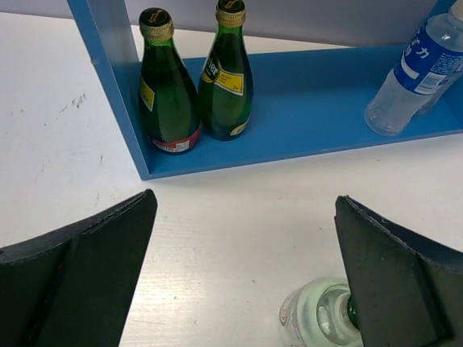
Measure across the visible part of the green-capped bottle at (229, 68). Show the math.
Real size ≈ 5.2 cm
Edge pixels: (203, 68), (250, 68)
Apparent size = 250 − 203 = 47 px
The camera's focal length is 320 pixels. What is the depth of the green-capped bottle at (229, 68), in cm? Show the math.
Distance from the camera = focal length × real size ÷ apparent size = 320 × 5.2 ÷ 47 = 35.4 cm
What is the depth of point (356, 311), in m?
0.118
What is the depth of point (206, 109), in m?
0.383
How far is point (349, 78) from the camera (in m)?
0.534
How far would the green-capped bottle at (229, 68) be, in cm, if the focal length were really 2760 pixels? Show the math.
Distance from the camera = focal length × real size ÷ apparent size = 2760 × 5.2 ÷ 47 = 305.4 cm
